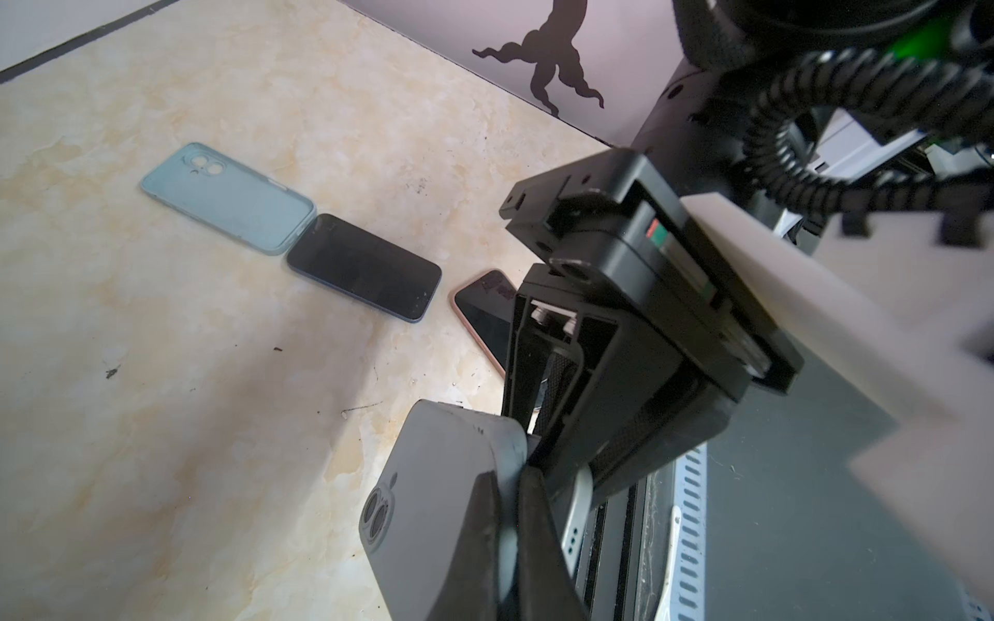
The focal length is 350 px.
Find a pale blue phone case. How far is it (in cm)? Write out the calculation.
Position in the image: (208, 186)
Edge pixels: (162, 163), (300, 232)
Apparent span = √((300 − 162)² + (232 − 163)²) = 154 px
True span ≈ 15.8 cm
Depth = focal length × true span ÷ apparent span = 350 × 15.8 ÷ 154 = 35.9 cm
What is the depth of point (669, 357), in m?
0.092
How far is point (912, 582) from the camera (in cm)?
38.8
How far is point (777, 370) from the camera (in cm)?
11.7
